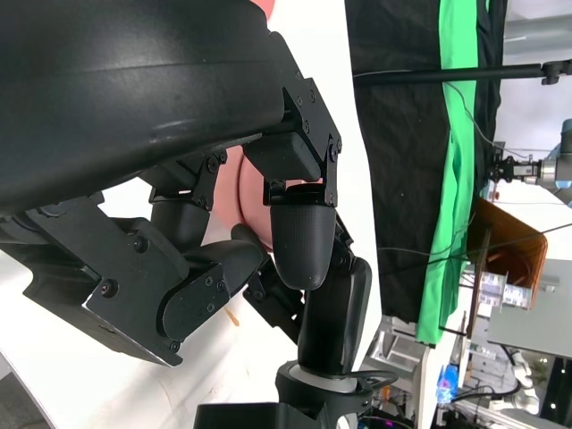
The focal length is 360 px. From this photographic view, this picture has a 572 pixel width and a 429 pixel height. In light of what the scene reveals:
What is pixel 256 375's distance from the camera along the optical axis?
0.404 m

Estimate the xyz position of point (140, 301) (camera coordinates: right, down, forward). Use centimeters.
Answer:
(-3.5, 2.0, 8.2)

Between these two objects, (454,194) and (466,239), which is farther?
(466,239)

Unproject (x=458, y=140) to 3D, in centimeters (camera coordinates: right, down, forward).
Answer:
(38.8, -17.1, 81.6)

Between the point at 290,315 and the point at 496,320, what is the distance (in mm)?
1193

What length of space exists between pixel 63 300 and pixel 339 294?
20.2cm

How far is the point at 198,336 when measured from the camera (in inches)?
12.50

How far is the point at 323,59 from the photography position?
0.456 meters

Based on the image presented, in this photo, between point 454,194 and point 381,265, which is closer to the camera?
point 454,194

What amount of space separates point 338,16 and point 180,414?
0.501m

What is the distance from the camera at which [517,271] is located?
93.3cm

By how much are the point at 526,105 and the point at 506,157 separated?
55.9 centimetres

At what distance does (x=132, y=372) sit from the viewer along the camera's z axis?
10.29 inches

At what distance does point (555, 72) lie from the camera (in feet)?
2.150

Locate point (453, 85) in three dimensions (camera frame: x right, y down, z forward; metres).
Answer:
(0.362, -0.287, 0.781)

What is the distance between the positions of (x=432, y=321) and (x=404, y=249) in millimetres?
215

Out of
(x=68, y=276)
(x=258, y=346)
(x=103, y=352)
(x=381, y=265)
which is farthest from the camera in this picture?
(x=381, y=265)

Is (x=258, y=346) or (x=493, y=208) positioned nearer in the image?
(x=258, y=346)

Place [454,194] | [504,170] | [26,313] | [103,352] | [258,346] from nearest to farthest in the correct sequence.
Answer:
[26,313]
[103,352]
[258,346]
[454,194]
[504,170]

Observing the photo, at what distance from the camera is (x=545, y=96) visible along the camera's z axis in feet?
4.787

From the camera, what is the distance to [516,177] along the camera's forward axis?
3.655ft

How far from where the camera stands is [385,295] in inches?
39.64

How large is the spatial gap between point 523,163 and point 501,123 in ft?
1.985
